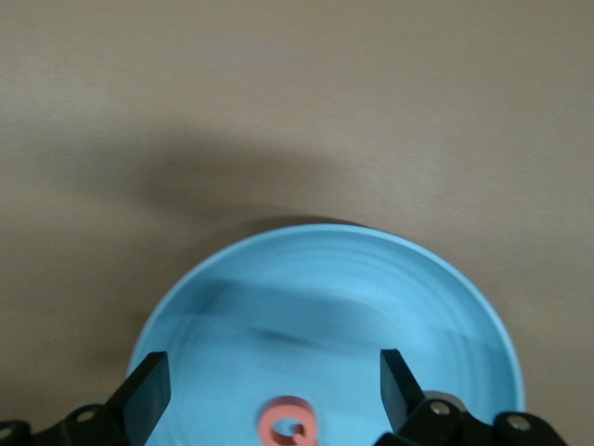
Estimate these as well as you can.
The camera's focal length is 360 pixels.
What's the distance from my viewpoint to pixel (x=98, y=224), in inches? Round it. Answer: around 8 inches
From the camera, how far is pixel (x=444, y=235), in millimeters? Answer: around 193 millimeters
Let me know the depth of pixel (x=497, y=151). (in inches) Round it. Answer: around 7 inches
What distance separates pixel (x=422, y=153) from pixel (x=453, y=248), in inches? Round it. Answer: around 2 inches
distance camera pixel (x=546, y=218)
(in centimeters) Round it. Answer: around 19 centimeters
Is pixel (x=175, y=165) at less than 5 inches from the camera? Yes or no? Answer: no
